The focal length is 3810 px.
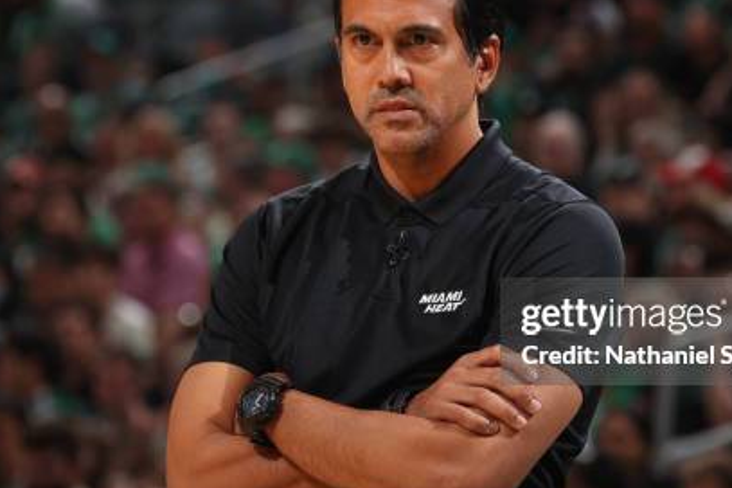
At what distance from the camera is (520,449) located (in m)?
5.20

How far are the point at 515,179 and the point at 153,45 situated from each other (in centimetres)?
1914

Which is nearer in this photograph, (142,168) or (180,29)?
(142,168)

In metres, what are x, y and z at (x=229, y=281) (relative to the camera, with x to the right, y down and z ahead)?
(-0.21, 0.06, 5.85)

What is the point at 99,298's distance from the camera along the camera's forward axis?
1662cm

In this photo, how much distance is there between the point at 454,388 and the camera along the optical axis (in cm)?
524

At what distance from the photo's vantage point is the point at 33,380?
619 inches

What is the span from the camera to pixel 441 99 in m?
5.56

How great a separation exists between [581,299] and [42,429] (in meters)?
8.61

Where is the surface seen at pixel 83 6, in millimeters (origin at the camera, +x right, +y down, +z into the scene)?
(-1868, -1570, 25224)

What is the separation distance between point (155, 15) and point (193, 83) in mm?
2989

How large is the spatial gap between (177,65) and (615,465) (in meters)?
11.8

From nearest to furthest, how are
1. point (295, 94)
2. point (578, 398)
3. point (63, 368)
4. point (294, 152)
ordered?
1. point (578, 398)
2. point (63, 368)
3. point (294, 152)
4. point (295, 94)

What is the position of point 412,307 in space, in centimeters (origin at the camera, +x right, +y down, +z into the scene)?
(7, 9, 546)

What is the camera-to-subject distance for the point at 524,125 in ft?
60.3

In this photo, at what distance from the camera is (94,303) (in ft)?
54.4

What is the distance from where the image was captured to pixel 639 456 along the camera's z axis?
1254cm

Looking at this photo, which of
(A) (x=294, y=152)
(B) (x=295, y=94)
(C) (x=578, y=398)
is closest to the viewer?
(C) (x=578, y=398)

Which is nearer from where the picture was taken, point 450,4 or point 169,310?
point 450,4

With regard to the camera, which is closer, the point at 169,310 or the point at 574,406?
the point at 574,406

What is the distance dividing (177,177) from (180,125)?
11.6ft

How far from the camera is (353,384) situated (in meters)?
5.49

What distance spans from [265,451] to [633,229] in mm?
9027
